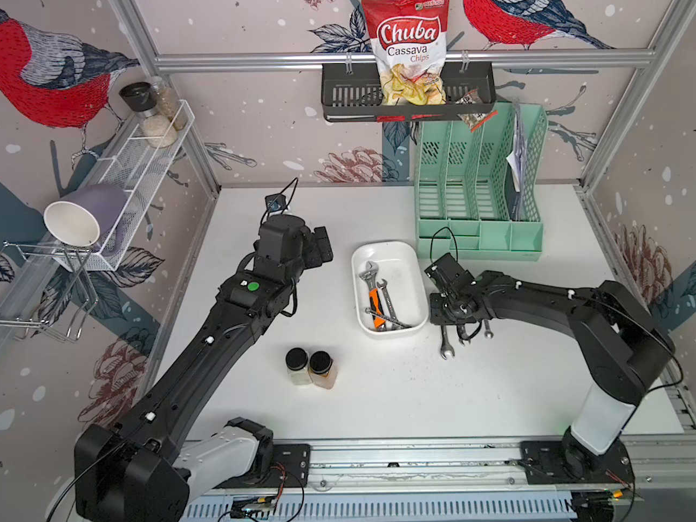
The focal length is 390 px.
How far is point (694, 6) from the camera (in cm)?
84.1
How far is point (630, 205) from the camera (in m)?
1.091
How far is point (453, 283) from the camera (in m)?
0.743
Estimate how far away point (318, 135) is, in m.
1.164
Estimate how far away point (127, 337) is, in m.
0.874
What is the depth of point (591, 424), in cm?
60.6
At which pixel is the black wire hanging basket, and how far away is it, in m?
(350, 91), 0.965 m
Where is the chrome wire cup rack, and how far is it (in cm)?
(46, 292), 67.4 cm
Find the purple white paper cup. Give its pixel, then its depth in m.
(79, 219), 0.620 m
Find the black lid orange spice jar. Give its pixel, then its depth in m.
(322, 372), 0.773 m
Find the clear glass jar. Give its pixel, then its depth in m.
(167, 101), 0.864 m
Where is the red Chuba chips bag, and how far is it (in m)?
(407, 34), 0.819 m
